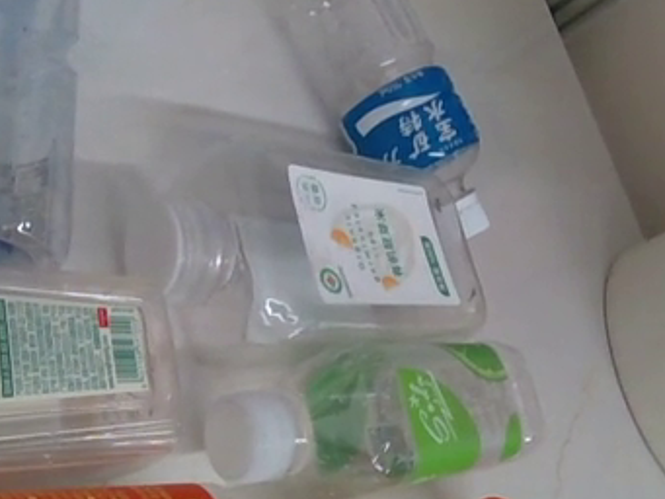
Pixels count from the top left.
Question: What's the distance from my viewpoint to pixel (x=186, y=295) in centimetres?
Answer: 27.4 centimeters

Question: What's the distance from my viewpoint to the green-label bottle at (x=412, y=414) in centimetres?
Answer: 29.3 centimeters

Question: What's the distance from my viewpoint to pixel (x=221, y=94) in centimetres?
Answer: 37.6 centimeters

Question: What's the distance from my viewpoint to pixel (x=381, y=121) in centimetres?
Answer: 39.2 centimeters

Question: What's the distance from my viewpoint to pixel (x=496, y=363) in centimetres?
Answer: 34.2 centimeters

